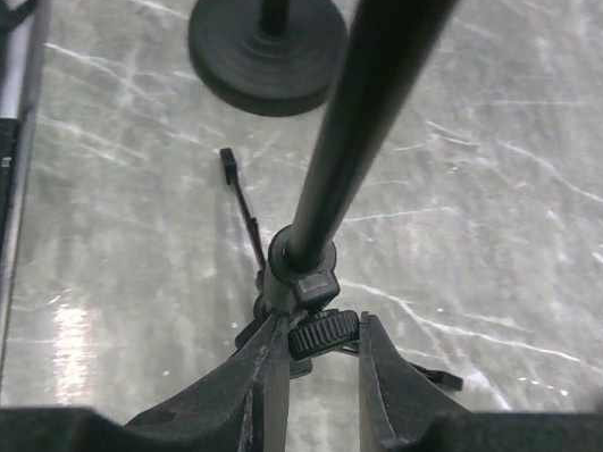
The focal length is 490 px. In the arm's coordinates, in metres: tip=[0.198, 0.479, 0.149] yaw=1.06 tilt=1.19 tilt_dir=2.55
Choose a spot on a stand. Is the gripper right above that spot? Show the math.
Stand: at (266, 40)
Spot straight below the gripper: (324, 326)
Gap right in the picture ≈ -0.023 m
Gap up in the picture ≈ 0.208 m
Picture right, in the arm's axes = (cos(yaw), sin(yaw)) = (cos(1.06), sin(1.06)) = (0.489, 0.872)
Picture up, in the arm's axes = (-sin(yaw), cos(yaw)) = (-0.872, 0.489)
Move = gap right × picture right + gap up × picture up = -0.023 × (0.489, 0.872) + 0.208 × (-0.872, 0.489) = (-0.193, 0.082) m
New position = tip + move = (0.198, 0.479) + (-0.193, 0.082) = (0.005, 0.561) m
Distance to move = √((-0.193)² + 0.082²) = 0.210 m
Lined up (within 0.02 m)? 0.210 ≥ 0.02, so no
